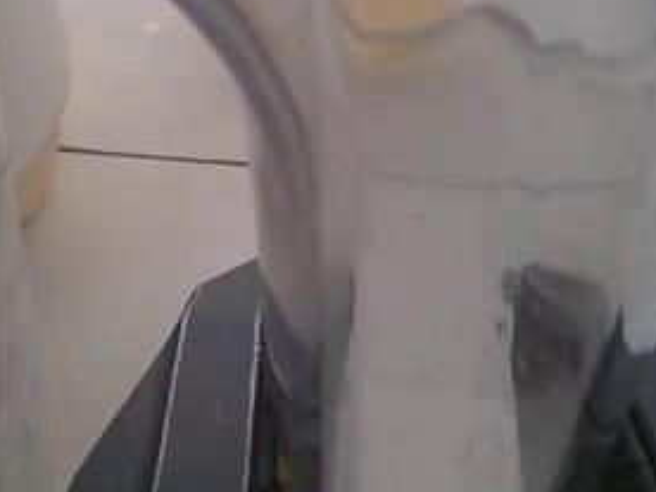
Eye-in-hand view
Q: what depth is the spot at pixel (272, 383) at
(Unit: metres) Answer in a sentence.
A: Looking through the camera, the spot at pixel (272, 383) is about 0.066 m away.
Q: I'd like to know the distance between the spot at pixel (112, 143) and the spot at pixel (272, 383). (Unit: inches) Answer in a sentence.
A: The actual distance between the spot at pixel (112, 143) and the spot at pixel (272, 383) is close to 8.7 in.
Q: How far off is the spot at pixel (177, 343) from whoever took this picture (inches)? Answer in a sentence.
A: Measured from the camera, the spot at pixel (177, 343) is 2.6 in away.
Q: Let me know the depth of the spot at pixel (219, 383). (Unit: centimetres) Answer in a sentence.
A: Along the camera's viewing axis, the spot at pixel (219, 383) is 6.8 cm out.
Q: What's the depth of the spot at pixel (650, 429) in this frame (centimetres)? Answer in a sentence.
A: Seen from the camera, the spot at pixel (650, 429) lies at a depth of 6.6 cm.
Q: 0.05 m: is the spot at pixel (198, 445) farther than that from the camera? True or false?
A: true
